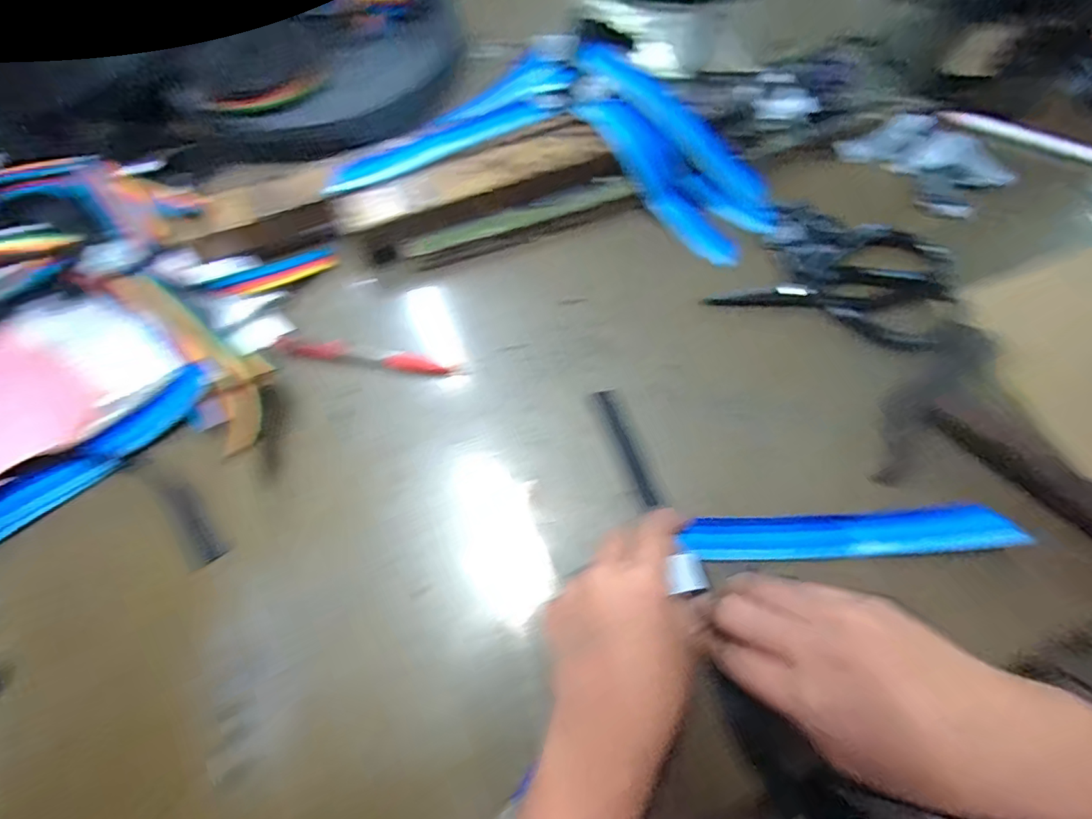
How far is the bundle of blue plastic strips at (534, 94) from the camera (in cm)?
40.1
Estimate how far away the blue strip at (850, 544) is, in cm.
29.5
